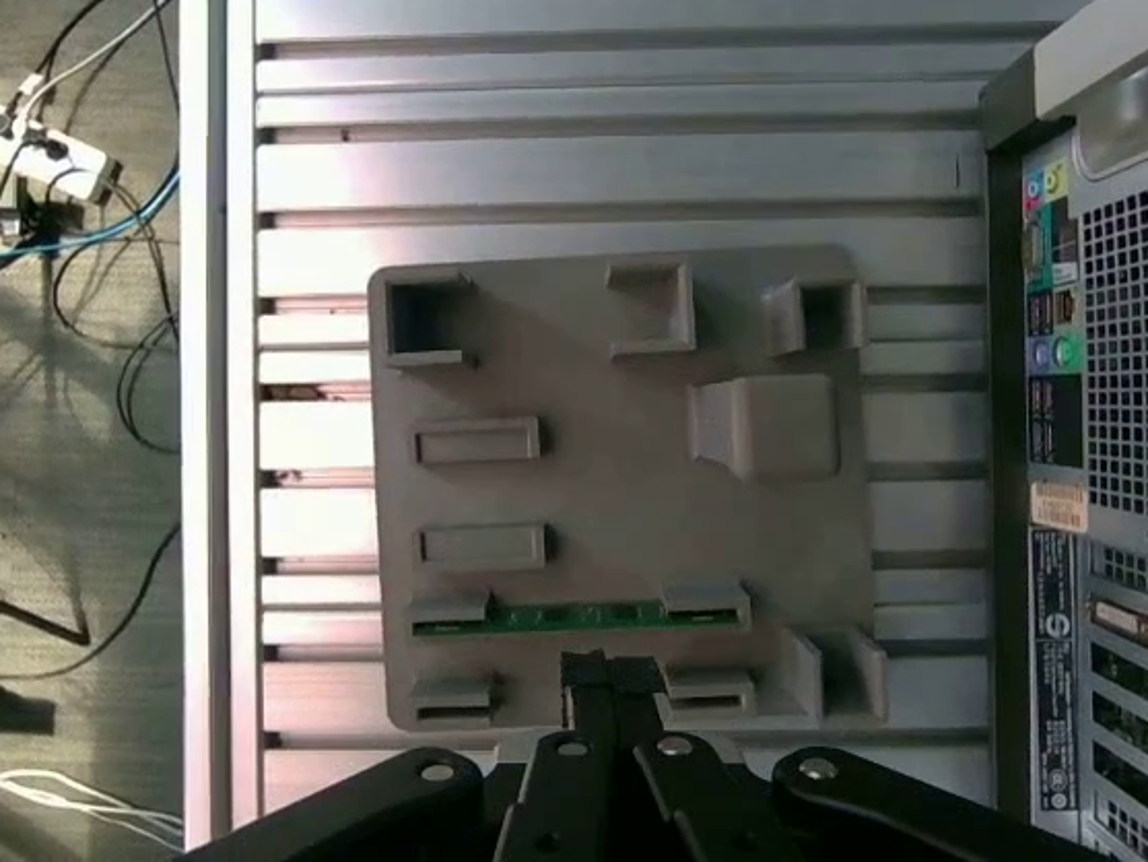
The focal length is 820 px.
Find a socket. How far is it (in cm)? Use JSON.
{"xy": [46, 161], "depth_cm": 120.6}
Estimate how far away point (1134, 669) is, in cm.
30.2
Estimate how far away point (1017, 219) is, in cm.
34.6
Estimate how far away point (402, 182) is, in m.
0.38
